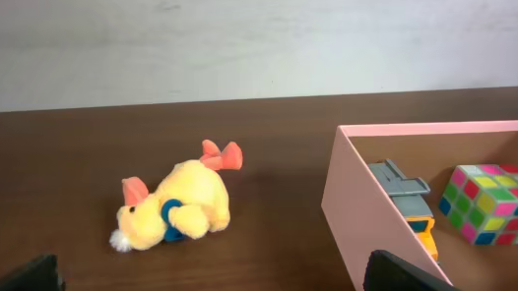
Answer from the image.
What lateral offset separates the colour cube from the gripper's fingertips in cm? Number only. Use signs: + is right. -> +24.8
Which way is the yellow plush duck from the gripper, left or right? -> left
Forward distance along the approach axis, fingertips to the colour cube in cm? Number only. -> 17.4
Give me the depth of the yellow plush duck. Report lengths in cm. Number only. -> 29.7
